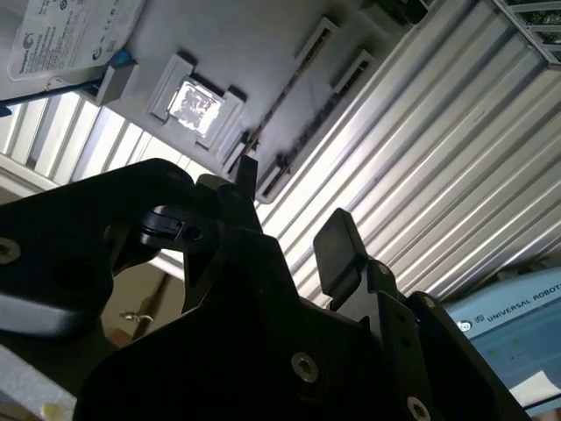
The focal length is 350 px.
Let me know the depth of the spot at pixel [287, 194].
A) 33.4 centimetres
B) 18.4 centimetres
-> A) 33.4 centimetres
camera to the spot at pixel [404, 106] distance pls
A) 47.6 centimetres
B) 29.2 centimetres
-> B) 29.2 centimetres
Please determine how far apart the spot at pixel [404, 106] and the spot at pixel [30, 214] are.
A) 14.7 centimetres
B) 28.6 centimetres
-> B) 28.6 centimetres
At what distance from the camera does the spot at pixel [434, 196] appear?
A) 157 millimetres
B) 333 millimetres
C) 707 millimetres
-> B) 333 millimetres
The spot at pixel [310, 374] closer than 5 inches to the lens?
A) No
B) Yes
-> B) Yes
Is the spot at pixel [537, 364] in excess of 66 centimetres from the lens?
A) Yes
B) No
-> B) No
